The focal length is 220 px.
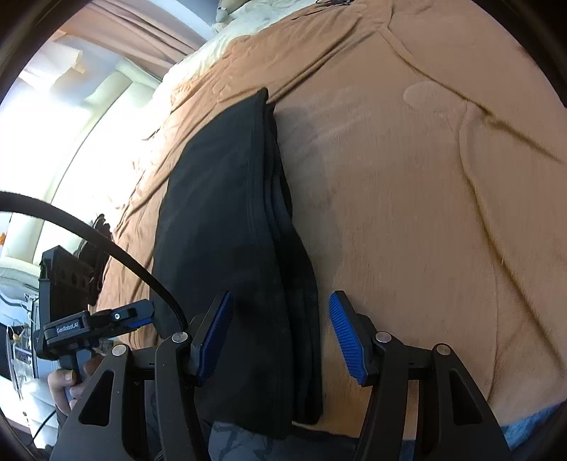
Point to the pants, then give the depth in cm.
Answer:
(230, 230), 14.0 cm

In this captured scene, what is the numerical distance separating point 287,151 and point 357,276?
127 millimetres

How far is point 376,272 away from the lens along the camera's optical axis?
11.7 cm

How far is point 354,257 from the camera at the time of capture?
0.418ft

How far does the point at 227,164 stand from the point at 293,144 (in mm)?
63

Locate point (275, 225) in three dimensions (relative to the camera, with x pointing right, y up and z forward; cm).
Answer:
(-0.2, 0.9, 13.2)

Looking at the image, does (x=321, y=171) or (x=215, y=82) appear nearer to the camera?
(x=321, y=171)

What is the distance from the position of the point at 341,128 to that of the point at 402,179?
7.3 centimetres

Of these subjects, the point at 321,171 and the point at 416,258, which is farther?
the point at 321,171

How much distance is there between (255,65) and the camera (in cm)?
33.8

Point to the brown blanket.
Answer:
[426,213]

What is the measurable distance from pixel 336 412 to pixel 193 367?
0.291ft

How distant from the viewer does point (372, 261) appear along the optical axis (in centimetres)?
12.0

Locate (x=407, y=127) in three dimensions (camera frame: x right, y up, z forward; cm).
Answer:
(9.3, 8.2, 13.1)

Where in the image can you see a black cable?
[107,244]

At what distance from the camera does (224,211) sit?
149mm

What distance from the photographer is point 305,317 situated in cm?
11.9

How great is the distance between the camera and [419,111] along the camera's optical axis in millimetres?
129

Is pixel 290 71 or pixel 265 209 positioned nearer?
pixel 265 209

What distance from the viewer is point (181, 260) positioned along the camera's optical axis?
160 millimetres
